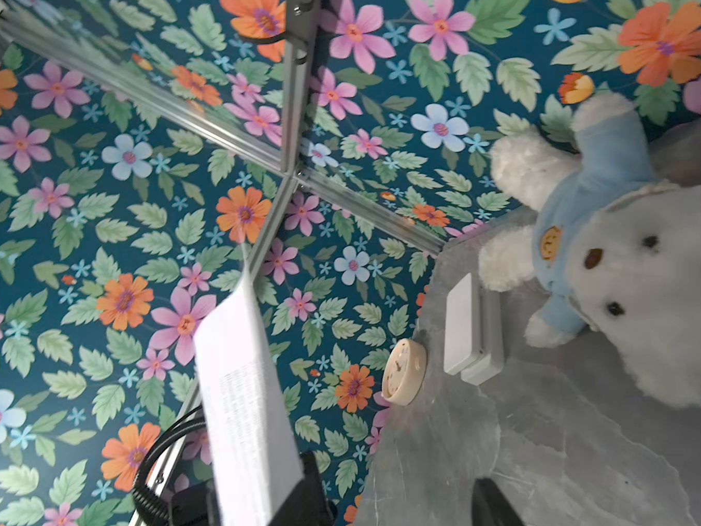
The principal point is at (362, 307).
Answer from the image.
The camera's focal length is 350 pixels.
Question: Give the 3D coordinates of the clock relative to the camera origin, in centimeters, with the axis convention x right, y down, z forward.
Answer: (4.0, 13.2, 68.7)

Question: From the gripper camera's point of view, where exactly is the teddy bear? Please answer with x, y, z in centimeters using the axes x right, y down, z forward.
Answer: (17.4, -1.2, 21.3)

